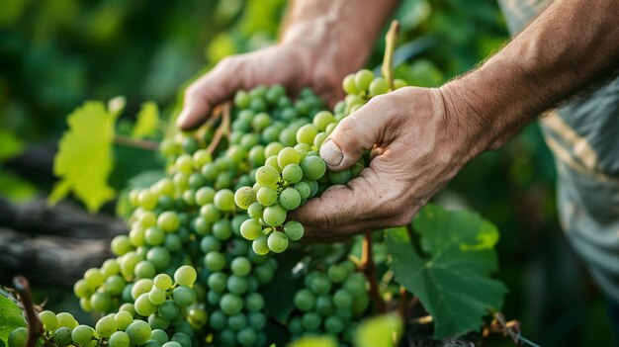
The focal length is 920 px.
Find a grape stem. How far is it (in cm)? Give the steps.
Pixel: (371, 273)
Opposite edges: (365, 233), (379, 312)
Span in pixels = sqrt((379 - 365)^2 + (312 - 233)^2) = 80 px
Real span: about 6.1 cm
Distance = focal length * real span / span in pixels = 920 * 6.1 / 80 = 70.2 cm
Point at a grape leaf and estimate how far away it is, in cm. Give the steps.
Pixel: (449, 268)
Opposite edges: (424, 208), (476, 328)
Span in pixels = sqrt((476 - 424)^2 + (328 - 208)^2) = 131 px
Real span: about 10.2 cm
Distance = focal length * real span / span in pixels = 920 * 10.2 / 131 = 71.6 cm
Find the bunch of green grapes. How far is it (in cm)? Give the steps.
Pixel: (298, 166)
Opposite edges: (248, 239), (367, 71)
Span in pixels = sqrt((367 - 248)^2 + (239 - 71)^2) = 206 px
Real span: about 13.5 cm
Distance = focal length * real span / span in pixels = 920 * 13.5 / 206 = 60.3 cm
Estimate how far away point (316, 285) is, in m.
0.68
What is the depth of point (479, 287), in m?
0.71
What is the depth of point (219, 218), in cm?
68.2
